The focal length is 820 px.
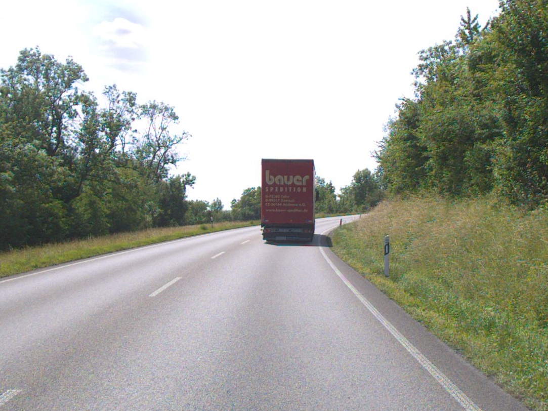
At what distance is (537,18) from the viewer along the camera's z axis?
1846cm

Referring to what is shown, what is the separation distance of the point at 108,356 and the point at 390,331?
391 centimetres

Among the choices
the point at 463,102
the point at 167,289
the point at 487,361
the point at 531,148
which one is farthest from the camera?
the point at 463,102

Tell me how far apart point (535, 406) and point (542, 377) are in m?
1.12

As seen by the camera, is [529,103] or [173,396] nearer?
[173,396]

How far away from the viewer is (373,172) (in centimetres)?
6928

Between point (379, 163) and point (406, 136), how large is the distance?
77.8ft

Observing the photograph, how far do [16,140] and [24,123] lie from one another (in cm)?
863

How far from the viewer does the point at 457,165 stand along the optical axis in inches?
1271

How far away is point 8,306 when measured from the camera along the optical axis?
43.9 feet

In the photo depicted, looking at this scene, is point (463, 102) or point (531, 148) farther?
point (463, 102)

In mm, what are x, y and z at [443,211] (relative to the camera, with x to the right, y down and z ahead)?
(5535, 197, 26707)

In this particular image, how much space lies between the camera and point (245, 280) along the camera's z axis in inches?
718

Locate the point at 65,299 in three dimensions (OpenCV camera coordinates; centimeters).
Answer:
(-371, 159, 1454)

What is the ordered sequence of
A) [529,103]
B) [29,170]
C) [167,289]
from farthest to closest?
[29,170] → [529,103] → [167,289]

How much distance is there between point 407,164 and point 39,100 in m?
43.1

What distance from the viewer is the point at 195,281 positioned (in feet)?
59.0

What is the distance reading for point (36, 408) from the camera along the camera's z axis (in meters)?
6.40

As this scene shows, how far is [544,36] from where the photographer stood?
724 inches

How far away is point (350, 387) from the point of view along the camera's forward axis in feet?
23.5

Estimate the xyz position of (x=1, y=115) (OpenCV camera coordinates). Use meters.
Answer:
(-20.33, -6.40, 61.07)

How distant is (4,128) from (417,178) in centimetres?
3357

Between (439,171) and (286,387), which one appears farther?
(439,171)
